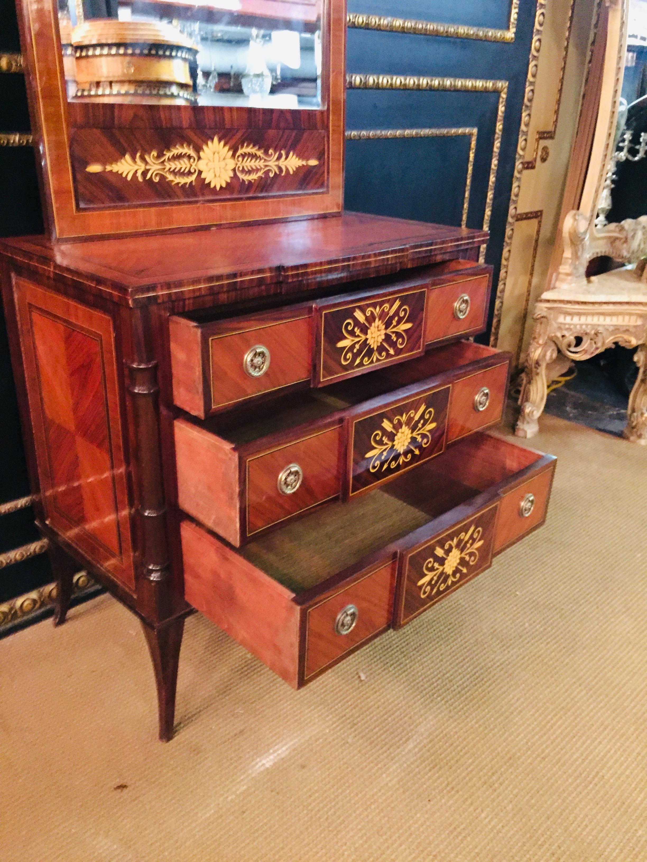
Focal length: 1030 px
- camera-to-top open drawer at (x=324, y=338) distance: 1.8 m
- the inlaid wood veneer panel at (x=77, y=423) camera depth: 1.9 m
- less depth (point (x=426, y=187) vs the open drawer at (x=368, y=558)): the open drawer at (x=368, y=558)
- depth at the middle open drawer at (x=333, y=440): 1.8 m
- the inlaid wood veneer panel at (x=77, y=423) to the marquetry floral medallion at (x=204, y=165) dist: 0.6 m
